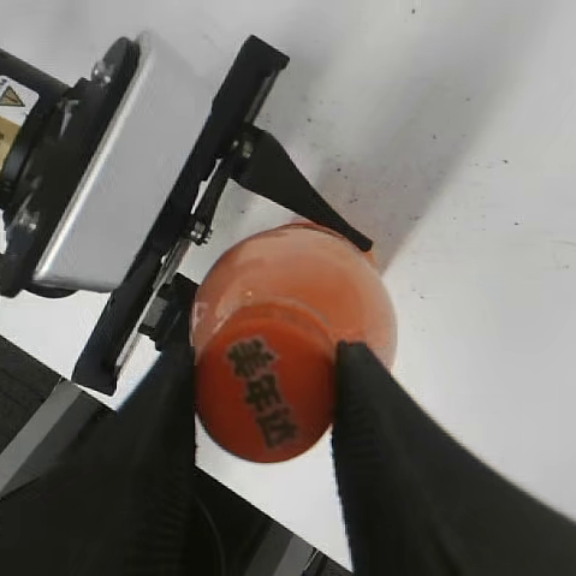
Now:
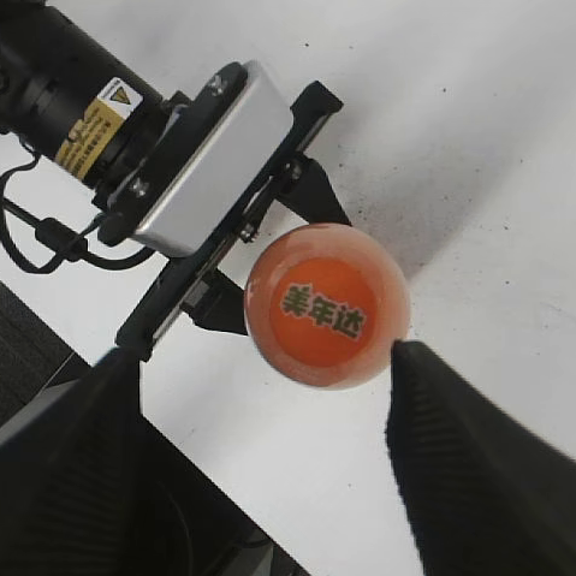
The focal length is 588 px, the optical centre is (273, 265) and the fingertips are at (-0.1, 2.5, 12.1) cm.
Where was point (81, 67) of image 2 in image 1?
out of view
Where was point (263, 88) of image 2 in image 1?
[164, 63]
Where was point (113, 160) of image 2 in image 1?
[17, 178]
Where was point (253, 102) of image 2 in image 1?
[152, 85]
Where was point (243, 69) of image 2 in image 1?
[133, 45]
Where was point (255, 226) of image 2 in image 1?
[206, 224]
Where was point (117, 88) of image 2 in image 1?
[4, 89]
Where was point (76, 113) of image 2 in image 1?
out of view
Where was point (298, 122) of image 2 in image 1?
[234, 92]
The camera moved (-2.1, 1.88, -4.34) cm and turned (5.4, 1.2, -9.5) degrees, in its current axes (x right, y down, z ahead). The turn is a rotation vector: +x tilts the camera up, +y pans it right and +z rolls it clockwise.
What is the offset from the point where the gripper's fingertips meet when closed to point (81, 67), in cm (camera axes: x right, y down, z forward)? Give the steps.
Same point in image 1: out of view, so can't triangulate
Estimated depth ≈ 24.9 cm
Right of the camera = (x − centre x) × depth / focal length = (81 − 273) × 24.9 / 588 = -8.1 cm
Down from the camera = (y − centre y) × depth / focal length = (67 − 265) × 24.9 / 588 = -8.4 cm
From the fingertips = (right, down, depth) − fingertips = (-8.1, -8.4, 24.9) − (-0.1, 2.5, 12.1) = (-8.0, -10.9, 12.8) cm
Would closing now pinch that exact spot? no
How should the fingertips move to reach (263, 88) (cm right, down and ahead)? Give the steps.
Same point in image 1: (164, 63)
Lens distortion: small
With the camera's turn undone = (164, 63) rotated by (-5.4, -1.2, 9.5) degrees = (184, 107)
Shift in x = 184 − 263 = -79 px
Pixels from centre = 184 − 273 = -89 px
Depth = (focal length × move right − pixels from centre × move ahead) / shift = (588 × (-2.1) − (-89) × (-4.34)) / (-79) = (-1234.8 − 386.26) / (-79) = -1621.06 / (-79) = 20.5 cm
Right of the camera = (x − centre x) × depth / focal length = (263 − 273) × 20.5 / 588 = -0.3 cm
Down from the camera = (y − centre y) × depth / focal length = (88 − 265) × 20.5 / 588 = -6.2 cm
From the fingertips = (right, down, depth) − fingertips = (-0.3, -6.2, 20.5) − (-0.1, 2.5, 12.1) = (-0.2, -8.7, 8.4) cm
Would closing now pinch that exact spot? no
